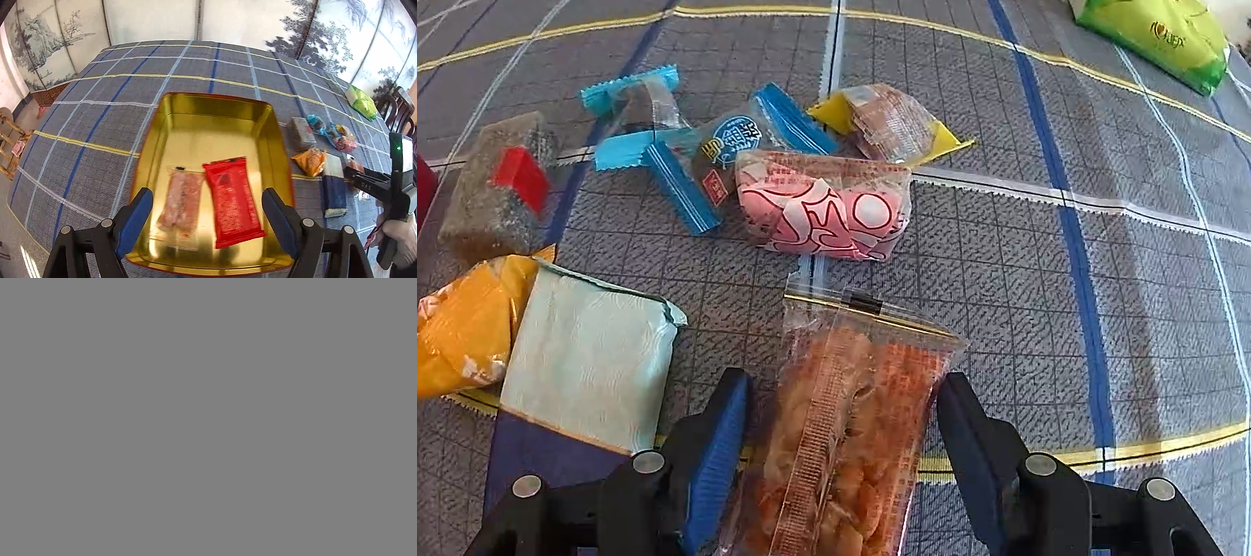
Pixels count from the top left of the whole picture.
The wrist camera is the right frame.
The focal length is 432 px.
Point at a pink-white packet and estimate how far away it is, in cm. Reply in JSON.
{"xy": [828, 208], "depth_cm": 11.9}
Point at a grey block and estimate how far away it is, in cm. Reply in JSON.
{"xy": [504, 194], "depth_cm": 12.0}
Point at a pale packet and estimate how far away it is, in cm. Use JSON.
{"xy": [590, 362], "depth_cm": 10.9}
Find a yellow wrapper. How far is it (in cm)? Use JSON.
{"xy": [890, 121], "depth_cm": 14.8}
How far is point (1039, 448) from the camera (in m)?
0.122
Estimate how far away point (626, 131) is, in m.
0.141
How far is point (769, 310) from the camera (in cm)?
13.7
